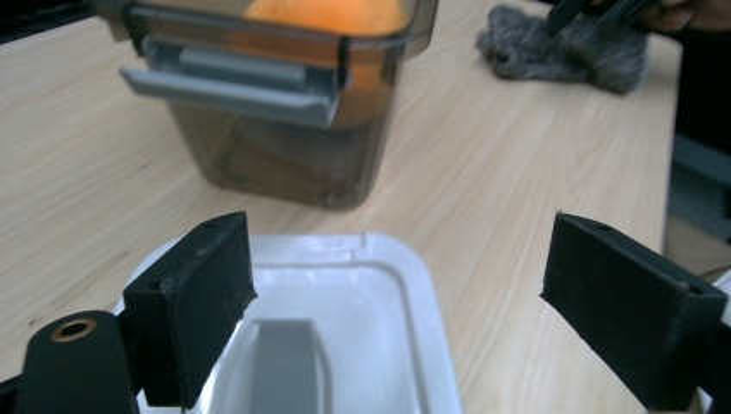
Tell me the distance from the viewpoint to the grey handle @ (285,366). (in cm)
17.6
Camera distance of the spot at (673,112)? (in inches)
14.8
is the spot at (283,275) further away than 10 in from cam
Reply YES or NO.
NO.
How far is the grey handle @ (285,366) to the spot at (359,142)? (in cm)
12.2
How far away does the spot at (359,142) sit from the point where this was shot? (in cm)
21.0
